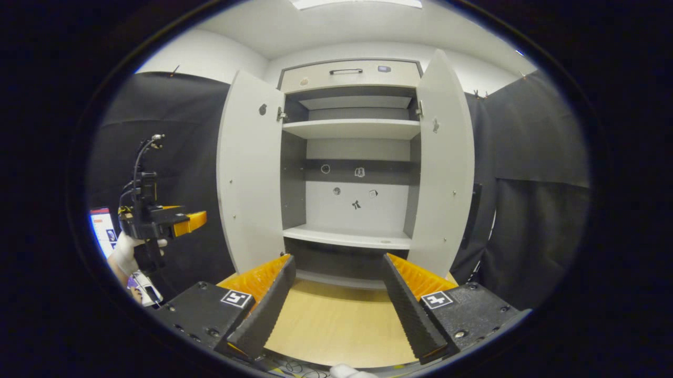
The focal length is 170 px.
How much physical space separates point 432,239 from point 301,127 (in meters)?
0.51

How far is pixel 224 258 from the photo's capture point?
0.77 meters

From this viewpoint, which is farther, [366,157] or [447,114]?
[366,157]

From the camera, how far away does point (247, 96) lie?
0.30m

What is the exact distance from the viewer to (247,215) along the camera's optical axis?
0.38 meters

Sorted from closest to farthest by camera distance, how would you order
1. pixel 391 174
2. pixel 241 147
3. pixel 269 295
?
pixel 269 295 → pixel 241 147 → pixel 391 174

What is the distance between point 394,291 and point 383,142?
2.230 ft

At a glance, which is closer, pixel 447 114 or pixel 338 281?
pixel 447 114

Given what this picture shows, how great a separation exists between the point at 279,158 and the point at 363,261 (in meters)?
0.60

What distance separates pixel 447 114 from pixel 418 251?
365 millimetres

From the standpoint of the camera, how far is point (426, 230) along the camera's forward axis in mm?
343

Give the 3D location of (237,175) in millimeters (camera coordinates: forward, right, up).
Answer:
(336, -230, 46)

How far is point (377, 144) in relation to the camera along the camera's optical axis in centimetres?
68.2

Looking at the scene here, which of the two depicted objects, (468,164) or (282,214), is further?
(282,214)

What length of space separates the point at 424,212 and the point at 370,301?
48.5cm

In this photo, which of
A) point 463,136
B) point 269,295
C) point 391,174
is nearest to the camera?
point 269,295

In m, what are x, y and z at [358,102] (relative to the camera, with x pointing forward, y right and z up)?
(0.590, 0.085, 0.417)

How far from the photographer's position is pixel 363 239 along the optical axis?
0.57 meters

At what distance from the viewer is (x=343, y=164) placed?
0.73 metres

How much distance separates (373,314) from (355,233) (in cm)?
39.2

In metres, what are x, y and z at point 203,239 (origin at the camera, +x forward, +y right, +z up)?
(0.641, -0.702, -0.272)

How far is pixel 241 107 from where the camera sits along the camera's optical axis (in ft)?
0.97

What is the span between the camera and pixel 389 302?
0.53 meters
